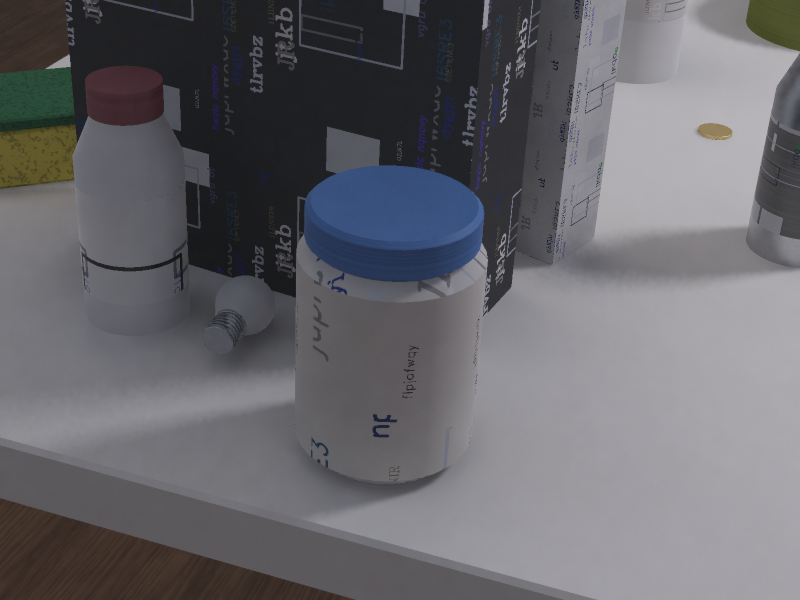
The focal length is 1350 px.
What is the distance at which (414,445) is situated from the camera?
473 mm

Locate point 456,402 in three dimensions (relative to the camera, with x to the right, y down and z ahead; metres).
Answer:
(0.020, 0.036, 0.475)

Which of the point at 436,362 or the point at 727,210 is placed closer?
the point at 436,362

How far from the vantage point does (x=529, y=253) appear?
63.8cm

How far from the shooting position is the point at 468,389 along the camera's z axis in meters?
0.48

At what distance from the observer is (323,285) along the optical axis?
448 millimetres

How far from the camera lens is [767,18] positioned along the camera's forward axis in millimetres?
912

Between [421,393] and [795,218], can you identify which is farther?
[795,218]

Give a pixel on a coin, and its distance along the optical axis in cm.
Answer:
[715, 131], 77.3 cm

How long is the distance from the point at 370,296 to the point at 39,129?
29.1 cm

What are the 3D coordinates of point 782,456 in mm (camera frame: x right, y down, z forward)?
(145, 60, 513)

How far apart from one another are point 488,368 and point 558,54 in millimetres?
141

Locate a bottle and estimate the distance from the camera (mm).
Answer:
(131,206), 533 mm

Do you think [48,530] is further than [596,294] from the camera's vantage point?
Yes

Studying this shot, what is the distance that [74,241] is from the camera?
63.1 centimetres

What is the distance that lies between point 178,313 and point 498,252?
0.457 ft

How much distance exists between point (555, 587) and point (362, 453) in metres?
0.08

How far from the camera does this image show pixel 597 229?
0.67m

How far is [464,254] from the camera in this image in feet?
1.47
